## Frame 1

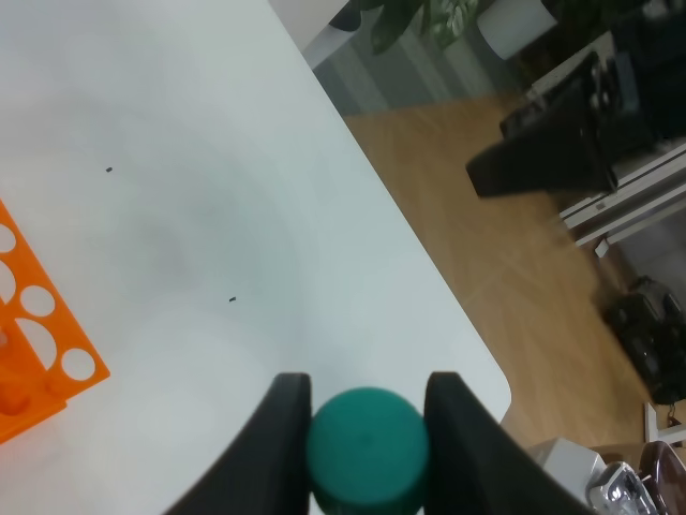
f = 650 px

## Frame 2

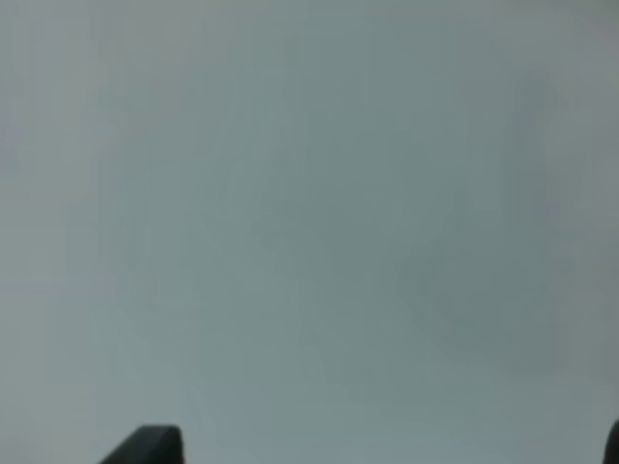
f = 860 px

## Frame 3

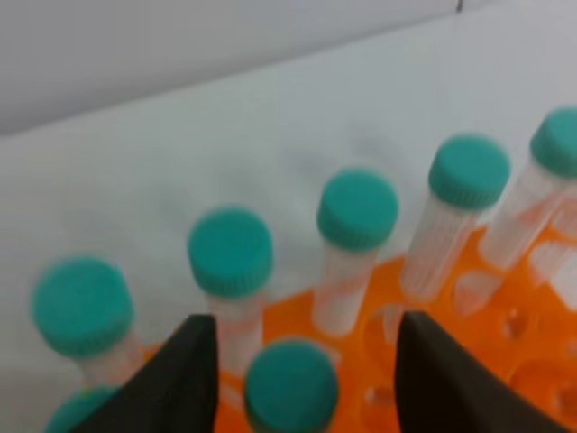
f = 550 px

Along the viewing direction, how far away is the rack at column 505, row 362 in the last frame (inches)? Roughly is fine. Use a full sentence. The photo places the rack at column 505, row 362 in the last frame at a depth of 9in.
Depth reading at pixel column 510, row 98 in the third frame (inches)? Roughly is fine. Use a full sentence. Pixel column 510, row 98 in the third frame is at a depth of 15in.
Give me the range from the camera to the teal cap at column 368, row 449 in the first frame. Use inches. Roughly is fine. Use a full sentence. Measured from the camera, the teal cap at column 368, row 449 in the first frame is 4in away.
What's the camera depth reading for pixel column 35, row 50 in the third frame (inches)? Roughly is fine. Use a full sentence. The distance from the camera to pixel column 35, row 50 in the third frame is 12in.
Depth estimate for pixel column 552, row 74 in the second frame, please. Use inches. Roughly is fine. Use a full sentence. The camera is separated from pixel column 552, row 74 in the second frame by 11in.
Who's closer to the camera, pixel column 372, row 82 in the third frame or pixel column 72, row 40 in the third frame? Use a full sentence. Between pixel column 372, row 82 in the third frame and pixel column 72, row 40 in the third frame, the one closer to the camera is pixel column 72, row 40 in the third frame.
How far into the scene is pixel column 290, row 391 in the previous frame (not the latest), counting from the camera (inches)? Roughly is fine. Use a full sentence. The camera depth at pixel column 290, row 391 in the previous frame (not the latest) is 12in.
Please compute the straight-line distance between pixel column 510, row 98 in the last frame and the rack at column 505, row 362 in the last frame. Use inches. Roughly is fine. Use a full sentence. The vector from pixel column 510, row 98 in the last frame to the rack at column 505, row 362 in the last frame has a length of 8in.
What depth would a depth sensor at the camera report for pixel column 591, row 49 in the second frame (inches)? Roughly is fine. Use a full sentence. Seen from the camera, pixel column 591, row 49 in the second frame lies at a depth of 11in.
